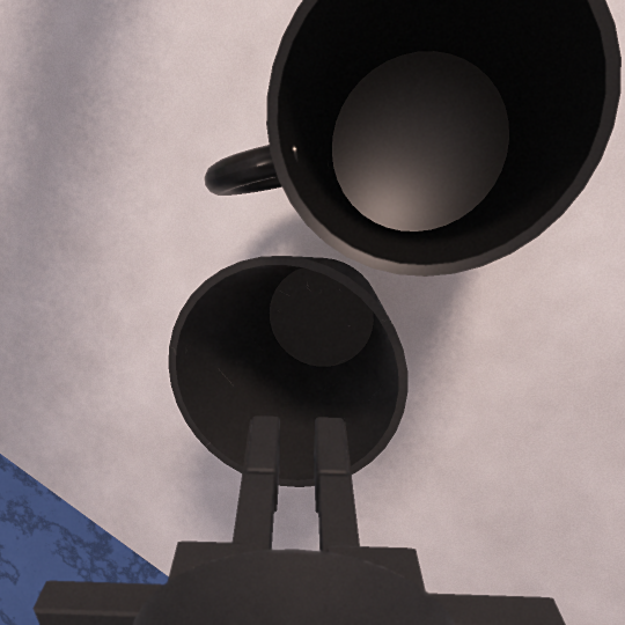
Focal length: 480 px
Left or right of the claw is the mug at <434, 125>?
right
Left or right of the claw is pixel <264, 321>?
left
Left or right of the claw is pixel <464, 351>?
right
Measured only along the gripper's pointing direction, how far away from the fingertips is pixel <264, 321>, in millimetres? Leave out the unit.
113
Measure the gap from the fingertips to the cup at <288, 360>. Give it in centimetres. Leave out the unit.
11.6
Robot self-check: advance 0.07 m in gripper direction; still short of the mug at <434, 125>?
yes
